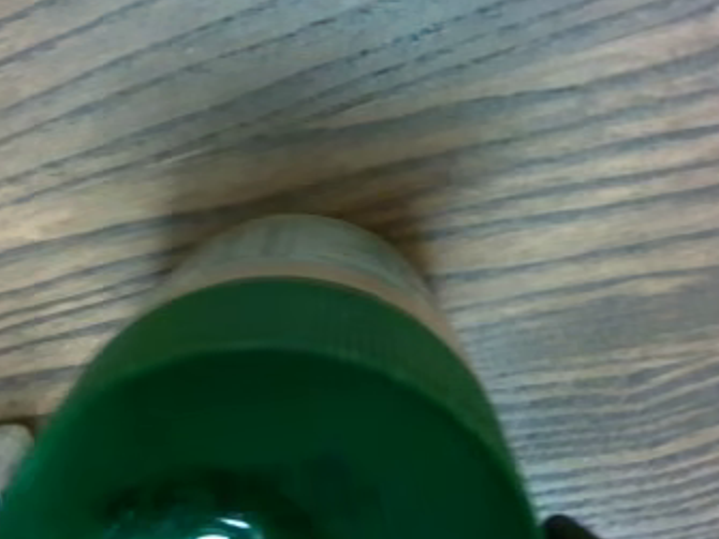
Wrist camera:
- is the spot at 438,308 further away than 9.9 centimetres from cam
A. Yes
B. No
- A
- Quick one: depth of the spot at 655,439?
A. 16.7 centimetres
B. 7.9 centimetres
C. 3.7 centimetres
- A
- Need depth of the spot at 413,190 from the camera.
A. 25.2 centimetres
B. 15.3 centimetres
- B
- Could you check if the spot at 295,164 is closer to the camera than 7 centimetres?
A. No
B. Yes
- A
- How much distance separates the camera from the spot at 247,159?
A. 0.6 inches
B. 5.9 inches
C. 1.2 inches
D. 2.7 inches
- B
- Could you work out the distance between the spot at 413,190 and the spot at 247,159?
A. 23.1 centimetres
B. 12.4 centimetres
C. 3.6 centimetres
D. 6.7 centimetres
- C
